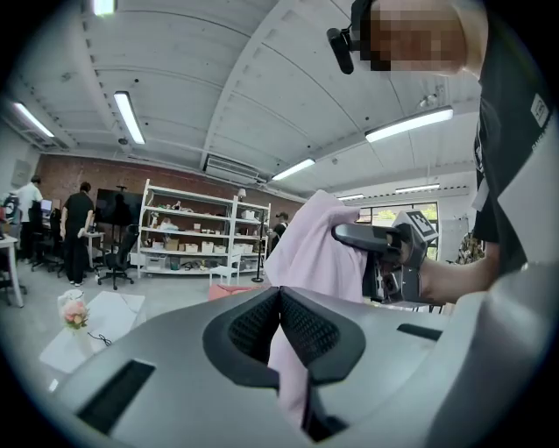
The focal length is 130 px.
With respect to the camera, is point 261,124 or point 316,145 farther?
point 316,145

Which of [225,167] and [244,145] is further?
[225,167]

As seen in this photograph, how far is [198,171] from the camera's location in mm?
3229

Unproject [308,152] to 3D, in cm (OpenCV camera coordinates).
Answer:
(66.4, -160.9, 274.3)

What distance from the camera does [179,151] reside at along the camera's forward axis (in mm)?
2598

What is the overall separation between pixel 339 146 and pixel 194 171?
3.628 metres

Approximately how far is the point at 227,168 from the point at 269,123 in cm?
167.7

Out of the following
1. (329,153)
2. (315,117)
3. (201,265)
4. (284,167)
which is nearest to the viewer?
(315,117)

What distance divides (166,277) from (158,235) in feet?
3.448

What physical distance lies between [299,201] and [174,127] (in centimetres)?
460.1

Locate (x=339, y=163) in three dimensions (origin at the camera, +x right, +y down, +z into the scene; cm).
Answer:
(152.2, -153.4, 301.2)

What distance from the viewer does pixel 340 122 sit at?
1.724 meters

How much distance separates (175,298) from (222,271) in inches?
38.77

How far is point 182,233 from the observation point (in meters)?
2.597

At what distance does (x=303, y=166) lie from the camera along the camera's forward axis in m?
2.585

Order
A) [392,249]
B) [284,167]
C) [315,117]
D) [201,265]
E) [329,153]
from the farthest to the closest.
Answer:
1. [284,167]
2. [201,265]
3. [329,153]
4. [315,117]
5. [392,249]

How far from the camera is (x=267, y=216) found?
3998 mm

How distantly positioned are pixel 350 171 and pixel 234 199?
3.289 m

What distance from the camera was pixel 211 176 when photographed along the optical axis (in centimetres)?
342.6

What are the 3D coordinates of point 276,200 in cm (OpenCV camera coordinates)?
(-11.5, -88.8, 489.1)

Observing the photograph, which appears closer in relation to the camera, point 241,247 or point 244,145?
point 244,145

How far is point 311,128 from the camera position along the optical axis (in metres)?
1.977

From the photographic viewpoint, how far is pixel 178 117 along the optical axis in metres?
1.595
